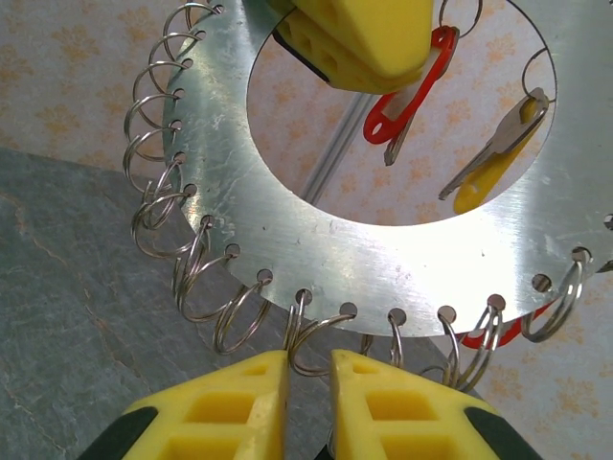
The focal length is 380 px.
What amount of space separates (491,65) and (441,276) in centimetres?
71.7

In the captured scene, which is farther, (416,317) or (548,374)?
(548,374)

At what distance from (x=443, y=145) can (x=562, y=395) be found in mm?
450

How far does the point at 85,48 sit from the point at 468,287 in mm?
660

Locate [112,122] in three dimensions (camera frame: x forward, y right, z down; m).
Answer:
(0.633, -0.337, -0.178)

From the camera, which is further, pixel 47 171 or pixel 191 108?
pixel 47 171

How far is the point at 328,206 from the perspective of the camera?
3.032 feet

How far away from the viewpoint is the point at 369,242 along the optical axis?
0.093m

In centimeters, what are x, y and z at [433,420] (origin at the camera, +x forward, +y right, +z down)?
(6.2, 2.0, 3.2)

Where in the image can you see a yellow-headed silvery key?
(493, 153)

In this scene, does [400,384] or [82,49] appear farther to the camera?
[82,49]

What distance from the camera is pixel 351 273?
0.302 feet

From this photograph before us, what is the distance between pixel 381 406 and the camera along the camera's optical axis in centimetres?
7.1

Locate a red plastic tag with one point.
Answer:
(412, 91)

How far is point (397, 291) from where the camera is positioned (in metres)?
0.089

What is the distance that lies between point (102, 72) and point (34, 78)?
92 millimetres

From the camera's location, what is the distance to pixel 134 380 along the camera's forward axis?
0.332 meters

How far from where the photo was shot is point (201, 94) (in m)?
0.116

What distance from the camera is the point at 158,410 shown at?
0.063 m
